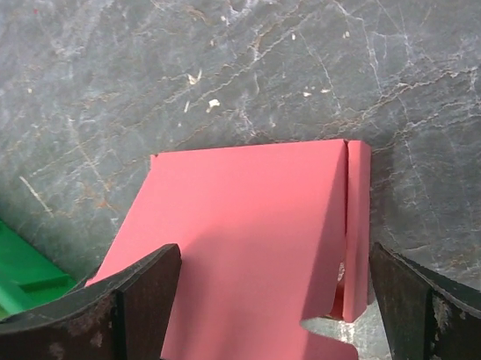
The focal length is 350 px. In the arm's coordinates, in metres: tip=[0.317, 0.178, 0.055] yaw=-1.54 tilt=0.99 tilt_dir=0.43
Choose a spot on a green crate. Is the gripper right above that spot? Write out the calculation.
Green crate: at (31, 281)
Where the gripper would land: (273, 253)
Error right in the picture ≈ -0.224 m
Error up in the picture ≈ -0.035 m
Picture right, in the arm's axes = (cos(yaw), sin(yaw)) = (cos(-1.54), sin(-1.54)) = (0.031, -1.000)
Picture up, in the arm's axes = (-sin(yaw), cos(yaw)) = (1.000, 0.031)
Move = error right × picture right + error up × picture up = -0.224 × (0.031, -1.000) + (-0.035) × (1.000, 0.031) = (-0.042, 0.223) m
Goal = tip + move = (0.317, 0.178) + (-0.042, 0.223) = (0.275, 0.401) m
Length of the move = √((-0.042)² + 0.223²) = 0.227 m
Lined up (within 0.02 m)? 0.227 ≥ 0.02, so no
